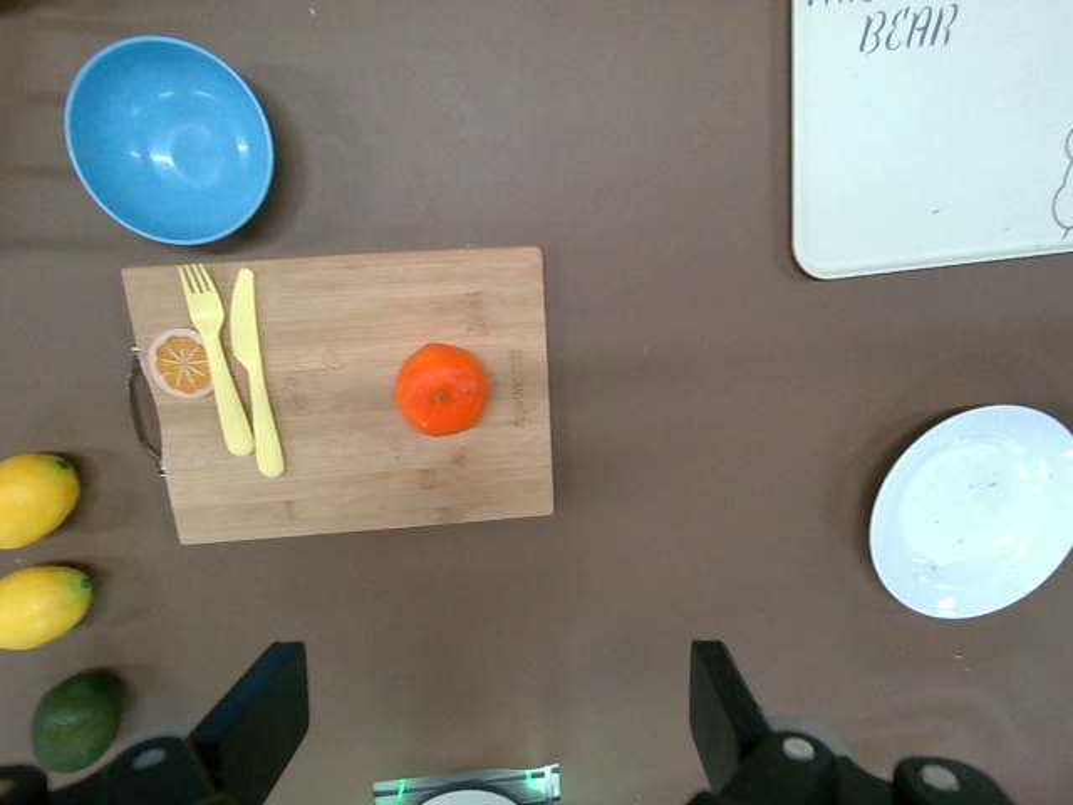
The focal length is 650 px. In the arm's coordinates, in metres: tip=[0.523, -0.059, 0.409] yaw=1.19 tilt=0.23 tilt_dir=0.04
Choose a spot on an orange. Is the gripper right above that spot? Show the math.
Orange: pixel (441, 384)
Spot straight below the gripper: (482, 345)
Error right in the image ≈ -0.033 m
Error up in the image ≈ -0.017 m
Image right, in the arm's axes = (cos(yaw), sin(yaw)) = (cos(1.19), sin(1.19)) = (0.372, 0.928)
Image up, in the arm's axes = (-sin(yaw), cos(yaw)) = (-0.928, 0.372)
Move = error right × image right + error up × image up = -0.033 × (0.372, 0.928) + (-0.017) × (-0.928, 0.372) = (0.004, -0.037) m
Goal = tip + move = (0.523, -0.059) + (0.004, -0.037) = (0.527, -0.096) m
Distance to move = √(0.004² + (-0.037)²) = 0.037 m
Lined up (within 0.02 m)? 0.037 ≥ 0.02, so no
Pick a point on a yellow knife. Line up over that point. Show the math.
Yellow knife: pixel (243, 301)
Spot straight below the gripper: (482, 345)
Error right in the image ≈ -0.188 m
Error up in the image ≈ 0.044 m
Image right, in the arm's axes = (cos(yaw), sin(yaw)) = (cos(1.19), sin(1.19)) = (0.372, 0.928)
Image up, in the arm's axes = (-sin(yaw), cos(yaw)) = (-0.928, 0.372)
Move = error right × image right + error up × image up = -0.188 × (0.372, 0.928) + 0.044 × (-0.928, 0.372) = (-0.111, -0.158) m
Goal = tip + move = (0.523, -0.059) + (-0.111, -0.158) = (0.412, -0.217) m
Distance to move = √((-0.111)² + (-0.158)²) = 0.193 m
Lined up before moving (within 0.02 m)? 0.193 ≥ 0.02, so no
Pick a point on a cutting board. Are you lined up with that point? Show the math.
Cutting board: pixel (344, 317)
Spot straight below the gripper: (482, 345)
Error right in the image ≈ -0.111 m
Error up in the image ≈ 0.028 m
Image right, in the arm's axes = (cos(yaw), sin(yaw)) = (cos(1.19), sin(1.19)) = (0.372, 0.928)
Image up, in the arm's axes = (-sin(yaw), cos(yaw)) = (-0.928, 0.372)
Move = error right × image right + error up × image up = -0.111 × (0.372, 0.928) + 0.028 × (-0.928, 0.372) = (-0.067, -0.093) m
Goal = tip + move = (0.523, -0.059) + (-0.067, -0.093) = (0.456, -0.152) m
Distance to move = √((-0.067)² + (-0.093)²) = 0.115 m
Lined up (within 0.02 m)? 0.115 ≥ 0.02, so no
